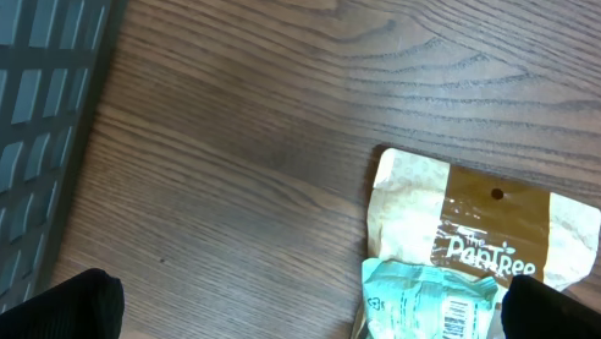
Question: Checking: how far is the snack pouch located at column 466, row 262 from point column 44, row 261 (cm)? Answer in JSON.
Answer: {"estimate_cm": 27.8}

Question: What's the camera depth reading for point column 507, row 182 (cm)? Answer in JSON.
Answer: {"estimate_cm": 25.2}

Question: Could you estimate how far the snack pouch located at column 466, row 262 is from the camera (cm)? Answer in JSON.
Answer: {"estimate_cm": 24.1}

Question: does the camera sit more than 48 centimeters from point column 599, row 157
Answer in JSON.
Answer: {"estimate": false}

Question: How much is the distance from point column 69, row 271 to point column 599, row 157 (cm)? Answer in JSON.
Answer: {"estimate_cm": 39.0}

Question: Point column 69, row 271 or point column 467, row 277: which one is farther away from the camera? Answer in JSON.
Answer: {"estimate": "point column 69, row 271"}

Question: Determine the distance from point column 144, row 208 to point column 467, row 277. [cm] Answer in JSON.
Answer: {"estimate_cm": 22.4}

Question: How much is the distance from point column 395, row 184 to point column 507, row 182 (cm)? Answer in JSON.
Answer: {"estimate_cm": 7.3}

